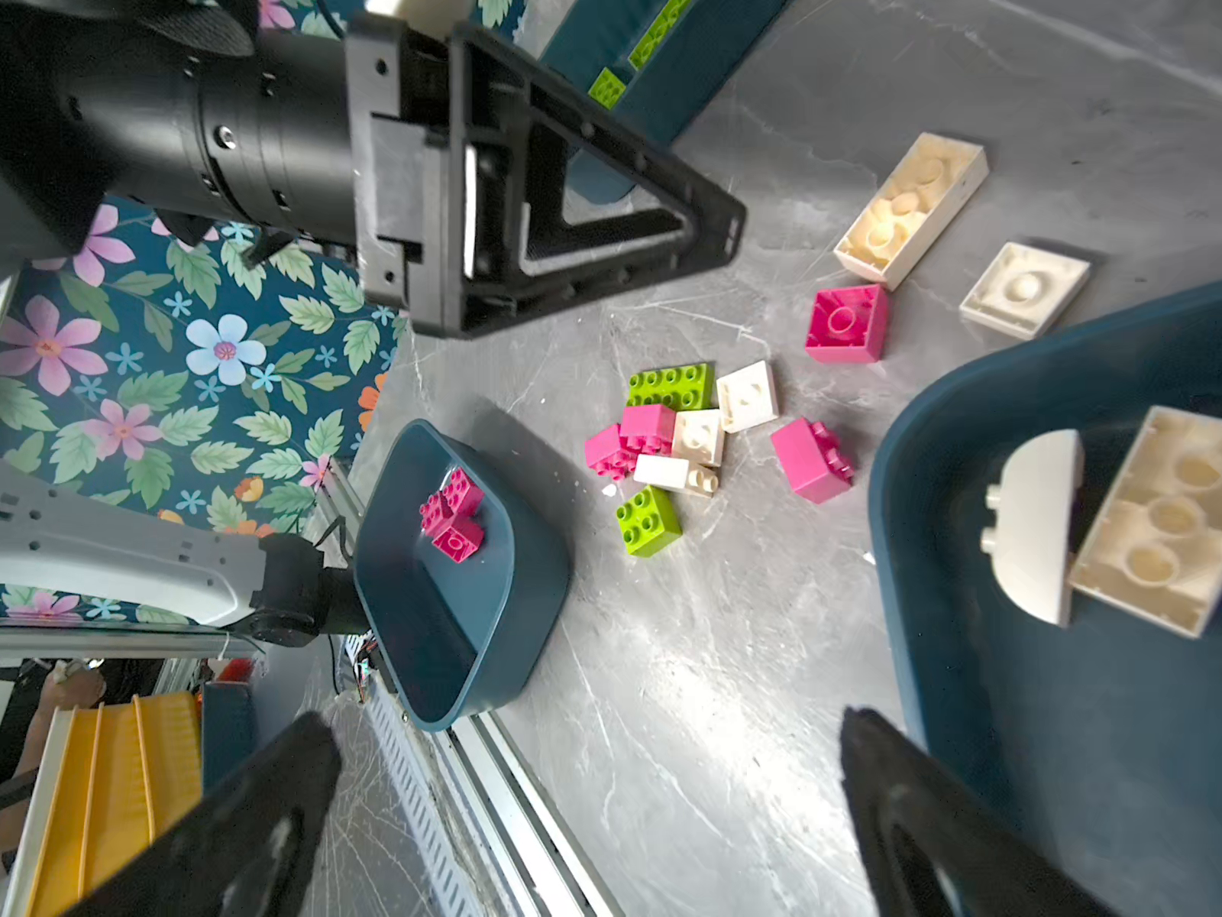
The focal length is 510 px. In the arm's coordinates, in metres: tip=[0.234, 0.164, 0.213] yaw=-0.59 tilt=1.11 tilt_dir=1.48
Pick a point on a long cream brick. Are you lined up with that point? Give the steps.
Long cream brick: at (1175, 520)
Where the gripper would land, going straight down: (893, 711)
Offset right in the image ≈ 0.104 m
Offset up in the image ≈ 0.053 m
Image right, in the arm's axes = (cos(yaw), sin(yaw)) = (cos(-0.59), sin(-0.59)) = (0.831, -0.556)
Image up, in the arm's axes = (-sin(yaw), cos(yaw)) = (0.556, 0.831)
Move = offset right × image right + offset up × image up = 0.104 × (0.831, -0.556) + 0.053 × (0.556, 0.831) = (0.116, -0.014) m
New position = tip + move = (0.234, 0.164) + (0.116, -0.014) = (0.350, 0.150) m
Length of the move = √(0.116² + (-0.014)²) = 0.117 m
Lined up (within 0.02 m)? 0.117 ≥ 0.02, so no
